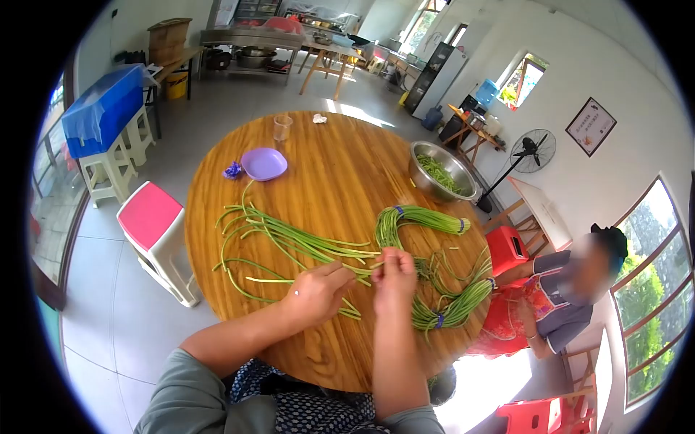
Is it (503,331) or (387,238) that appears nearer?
(387,238)

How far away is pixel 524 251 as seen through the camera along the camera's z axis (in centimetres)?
140.2

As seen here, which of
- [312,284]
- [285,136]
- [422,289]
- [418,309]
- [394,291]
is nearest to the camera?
[312,284]

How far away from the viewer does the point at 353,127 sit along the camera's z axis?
3.125 ft

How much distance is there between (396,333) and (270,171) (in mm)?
523

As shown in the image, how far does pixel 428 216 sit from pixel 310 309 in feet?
1.777

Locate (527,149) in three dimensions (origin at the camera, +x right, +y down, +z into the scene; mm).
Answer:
(2064, -932, 2231)

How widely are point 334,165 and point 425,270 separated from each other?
45.1cm

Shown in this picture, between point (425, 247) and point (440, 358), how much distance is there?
0.339m

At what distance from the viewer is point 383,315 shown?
0.347 metres

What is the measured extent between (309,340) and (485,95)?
4.164m

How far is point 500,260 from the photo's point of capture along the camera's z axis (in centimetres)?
127.9

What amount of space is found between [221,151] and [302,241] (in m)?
0.417

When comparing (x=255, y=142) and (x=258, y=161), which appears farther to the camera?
(x=255, y=142)

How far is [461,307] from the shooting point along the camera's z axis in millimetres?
539

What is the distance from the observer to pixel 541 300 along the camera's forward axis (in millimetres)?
686

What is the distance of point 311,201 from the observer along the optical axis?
0.599 m

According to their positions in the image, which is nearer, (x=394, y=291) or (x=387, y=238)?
(x=394, y=291)

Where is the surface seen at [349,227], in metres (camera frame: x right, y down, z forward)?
(-0.050, 0.017, 0.597)

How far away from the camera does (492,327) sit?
2.680ft

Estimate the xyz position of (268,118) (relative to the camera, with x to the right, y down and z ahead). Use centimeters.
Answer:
(-39.8, -41.3, 76.0)

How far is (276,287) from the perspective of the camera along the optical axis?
0.419 meters

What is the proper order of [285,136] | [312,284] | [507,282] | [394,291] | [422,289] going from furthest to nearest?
[507,282], [285,136], [422,289], [394,291], [312,284]
